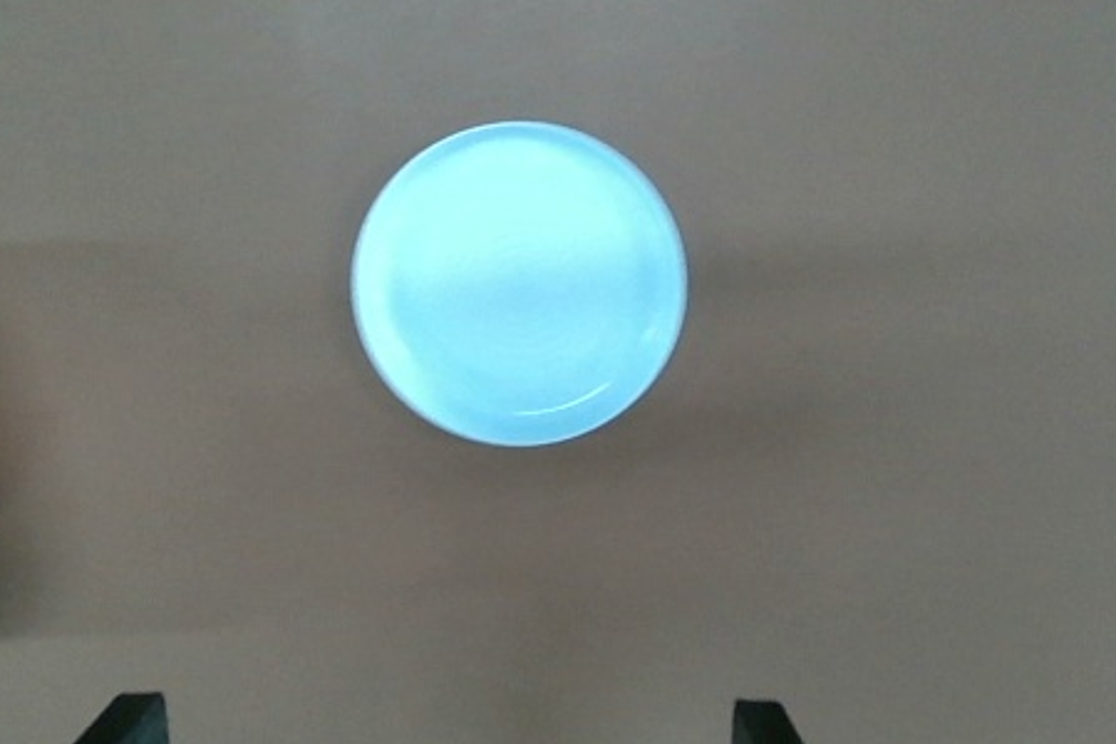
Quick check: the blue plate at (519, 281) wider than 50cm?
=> No.
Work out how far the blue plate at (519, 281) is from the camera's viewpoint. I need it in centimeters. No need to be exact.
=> The blue plate at (519, 281) sits about 55cm away.
